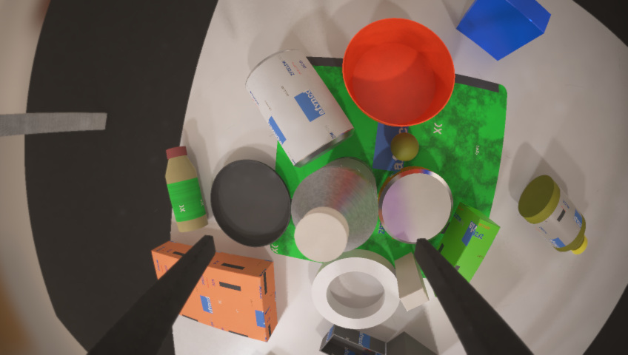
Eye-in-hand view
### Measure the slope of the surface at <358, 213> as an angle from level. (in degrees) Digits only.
59

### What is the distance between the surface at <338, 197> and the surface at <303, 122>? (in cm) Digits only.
9.6

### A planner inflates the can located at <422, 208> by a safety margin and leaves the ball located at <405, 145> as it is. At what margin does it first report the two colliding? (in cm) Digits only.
0.8

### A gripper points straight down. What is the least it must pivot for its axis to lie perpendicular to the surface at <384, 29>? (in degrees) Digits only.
87

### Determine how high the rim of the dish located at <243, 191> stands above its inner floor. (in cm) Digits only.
1.3

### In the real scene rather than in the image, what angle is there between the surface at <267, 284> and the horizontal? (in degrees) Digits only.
90

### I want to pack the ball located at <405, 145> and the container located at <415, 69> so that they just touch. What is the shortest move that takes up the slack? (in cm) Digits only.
0.8

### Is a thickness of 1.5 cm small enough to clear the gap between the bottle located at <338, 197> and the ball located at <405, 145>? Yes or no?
yes

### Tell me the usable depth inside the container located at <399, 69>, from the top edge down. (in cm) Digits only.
5.9

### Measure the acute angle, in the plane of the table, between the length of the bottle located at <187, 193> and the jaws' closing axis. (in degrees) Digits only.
78

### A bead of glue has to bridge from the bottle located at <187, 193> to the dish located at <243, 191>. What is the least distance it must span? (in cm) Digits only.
1.4

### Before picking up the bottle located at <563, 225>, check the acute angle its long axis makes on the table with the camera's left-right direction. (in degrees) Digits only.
32

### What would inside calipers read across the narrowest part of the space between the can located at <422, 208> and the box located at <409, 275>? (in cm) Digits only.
2.4

